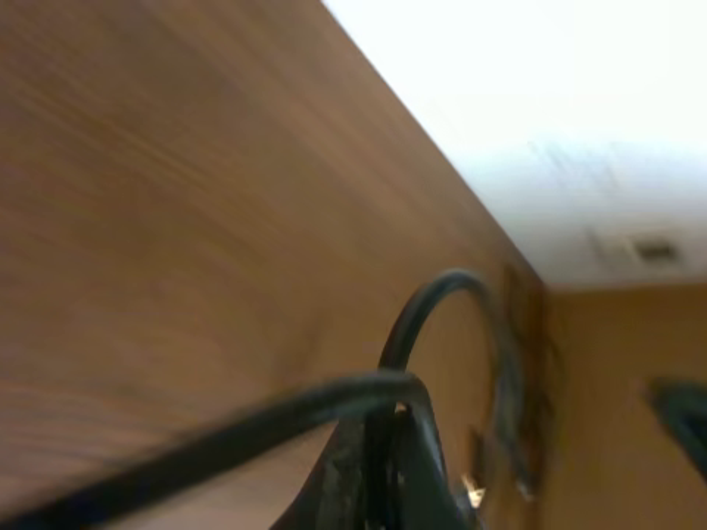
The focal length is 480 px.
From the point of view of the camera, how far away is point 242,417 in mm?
346

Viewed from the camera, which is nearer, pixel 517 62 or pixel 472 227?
pixel 517 62

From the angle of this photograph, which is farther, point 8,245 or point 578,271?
point 578,271

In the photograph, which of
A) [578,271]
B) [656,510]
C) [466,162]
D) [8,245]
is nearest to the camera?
[8,245]

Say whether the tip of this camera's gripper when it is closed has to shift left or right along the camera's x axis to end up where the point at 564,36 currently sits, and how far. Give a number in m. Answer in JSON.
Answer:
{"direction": "right", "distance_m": 0.198}

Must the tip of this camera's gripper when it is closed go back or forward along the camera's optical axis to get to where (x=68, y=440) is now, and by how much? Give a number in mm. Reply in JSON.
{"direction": "forward", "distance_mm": 161}

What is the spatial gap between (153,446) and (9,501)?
72mm

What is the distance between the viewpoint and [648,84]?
47.6 cm

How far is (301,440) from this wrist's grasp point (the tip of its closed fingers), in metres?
0.32

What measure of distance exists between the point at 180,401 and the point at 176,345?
3.5cm

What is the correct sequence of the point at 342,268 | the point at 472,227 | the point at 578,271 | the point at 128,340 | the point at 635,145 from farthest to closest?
the point at 578,271 → the point at 472,227 → the point at 635,145 → the point at 342,268 → the point at 128,340

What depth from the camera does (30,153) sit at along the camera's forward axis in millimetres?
256

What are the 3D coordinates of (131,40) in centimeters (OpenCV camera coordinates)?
(-13.8, -14.0, 30.6)

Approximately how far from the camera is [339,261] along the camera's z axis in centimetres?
45.0

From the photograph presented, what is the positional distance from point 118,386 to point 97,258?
7.3 centimetres

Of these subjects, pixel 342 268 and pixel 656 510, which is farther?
pixel 656 510

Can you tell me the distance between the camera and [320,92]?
449 millimetres

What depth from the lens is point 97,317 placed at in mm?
274

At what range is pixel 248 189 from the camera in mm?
369

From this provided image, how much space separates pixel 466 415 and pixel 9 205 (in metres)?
0.55

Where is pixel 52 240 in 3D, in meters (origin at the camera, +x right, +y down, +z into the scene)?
(-0.157, -0.013, 0.260)

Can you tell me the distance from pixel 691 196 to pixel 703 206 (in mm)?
38

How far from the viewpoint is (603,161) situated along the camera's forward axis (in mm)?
606

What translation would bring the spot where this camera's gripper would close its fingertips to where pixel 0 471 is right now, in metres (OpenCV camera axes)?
(-0.170, 0.063, 0.138)

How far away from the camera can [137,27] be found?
310mm

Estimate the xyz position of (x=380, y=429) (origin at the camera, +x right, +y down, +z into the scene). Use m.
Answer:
(0.005, 0.028, 0.082)

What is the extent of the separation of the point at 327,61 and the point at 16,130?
28.7 cm
